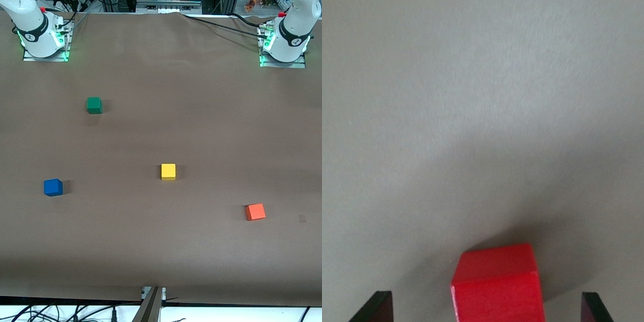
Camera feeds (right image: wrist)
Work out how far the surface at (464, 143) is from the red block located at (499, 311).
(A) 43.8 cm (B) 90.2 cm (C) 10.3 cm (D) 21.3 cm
C
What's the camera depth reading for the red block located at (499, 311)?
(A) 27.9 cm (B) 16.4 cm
B
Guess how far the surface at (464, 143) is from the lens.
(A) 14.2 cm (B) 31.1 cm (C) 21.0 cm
C
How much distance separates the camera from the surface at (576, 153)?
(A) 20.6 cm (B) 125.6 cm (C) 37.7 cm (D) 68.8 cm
A
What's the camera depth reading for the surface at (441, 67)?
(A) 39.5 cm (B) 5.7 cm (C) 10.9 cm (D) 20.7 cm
D
